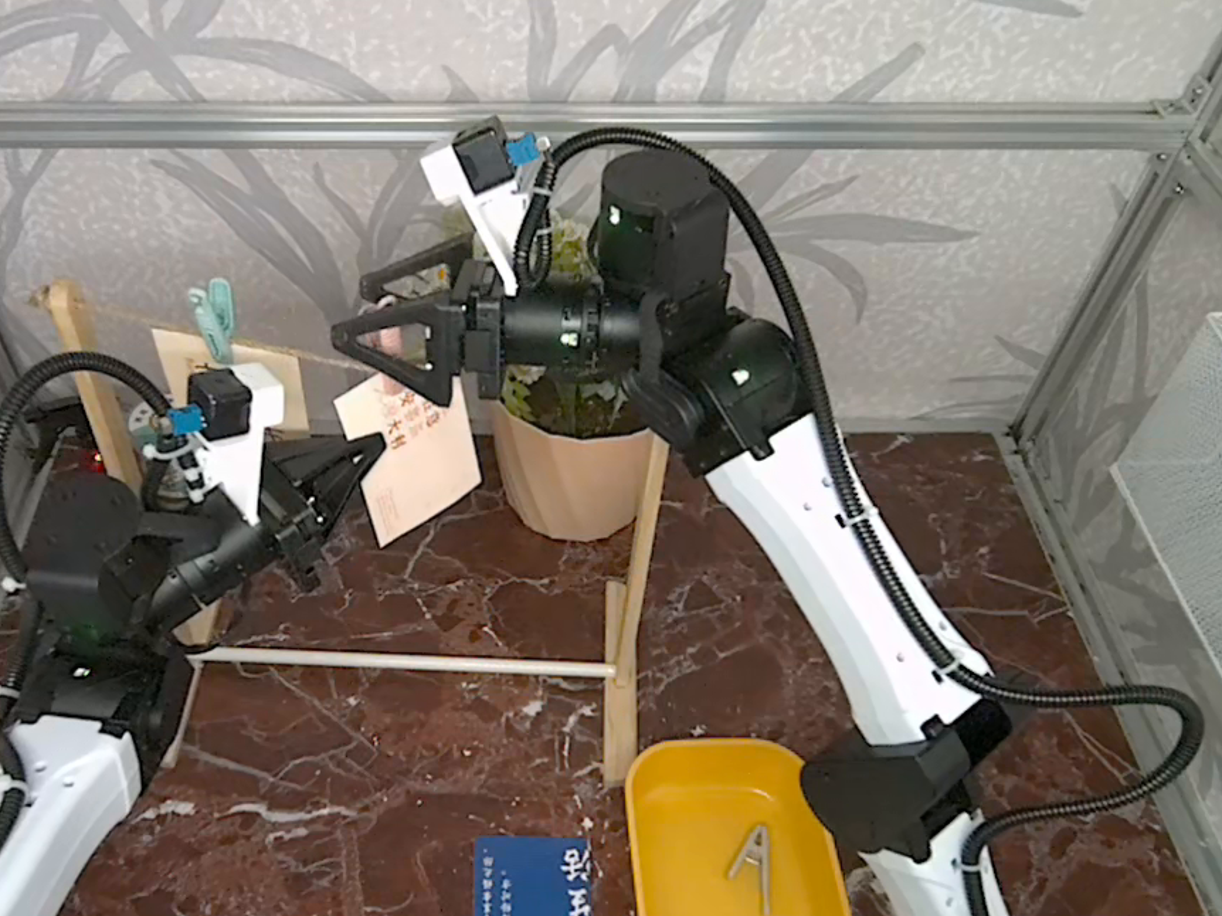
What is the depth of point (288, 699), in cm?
100.6
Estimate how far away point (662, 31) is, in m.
0.92
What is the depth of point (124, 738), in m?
0.56
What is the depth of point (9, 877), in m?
0.48
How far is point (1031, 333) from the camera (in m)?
1.18
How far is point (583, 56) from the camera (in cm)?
93.7
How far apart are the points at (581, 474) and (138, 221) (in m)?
0.52
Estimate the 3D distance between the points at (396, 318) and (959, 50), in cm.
66.2
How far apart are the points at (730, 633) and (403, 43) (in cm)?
63.8
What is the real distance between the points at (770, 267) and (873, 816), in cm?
31.4
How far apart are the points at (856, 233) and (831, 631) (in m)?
0.64
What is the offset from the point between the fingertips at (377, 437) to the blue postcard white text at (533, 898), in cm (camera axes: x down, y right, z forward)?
37.3, 11.2, 19.0
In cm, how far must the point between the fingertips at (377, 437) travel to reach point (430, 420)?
4.2
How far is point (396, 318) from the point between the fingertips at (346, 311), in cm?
6.5
